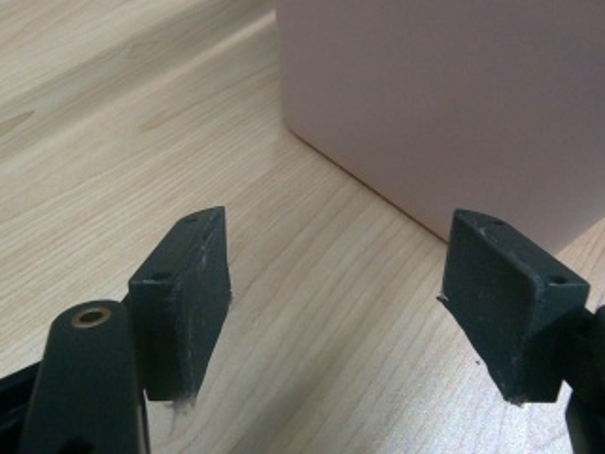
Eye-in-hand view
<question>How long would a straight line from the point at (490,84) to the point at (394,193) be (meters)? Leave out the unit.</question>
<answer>0.073</answer>
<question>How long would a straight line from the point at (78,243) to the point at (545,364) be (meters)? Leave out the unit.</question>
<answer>0.181</answer>
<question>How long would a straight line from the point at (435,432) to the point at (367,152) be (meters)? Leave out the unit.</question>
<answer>0.114</answer>
